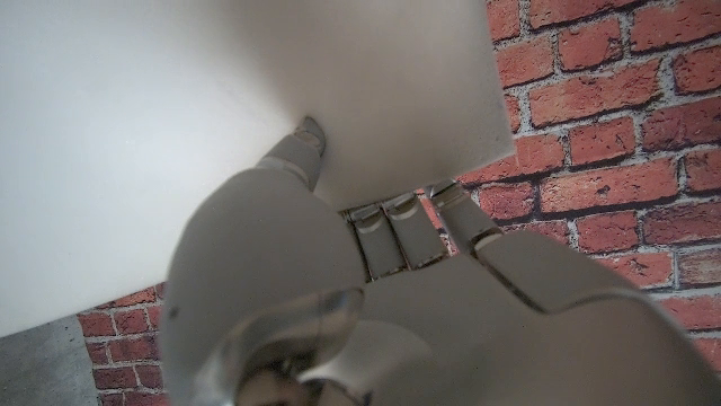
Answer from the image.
**distance camera the surface at (630, 213)
In cm, please.**
40 cm

**Depth of the surface at (604, 155) from the viewer in cm?**
39 cm

**which one is more distant the surface at (128, 314) or the surface at (638, 143)**
The surface at (128, 314)

**In this picture, how far from the camera is the surface at (542, 91) in cm?**
40 cm

**the depth at the surface at (629, 252) in cm?**
40 cm

**Give the 3D distance separating the surface at (638, 143) and the surface at (542, 91). In cm, please.**
16 cm

**What's the as-the-crow-flies distance from the surface at (629, 252) to the surface at (128, 314) in cm?**
104 cm

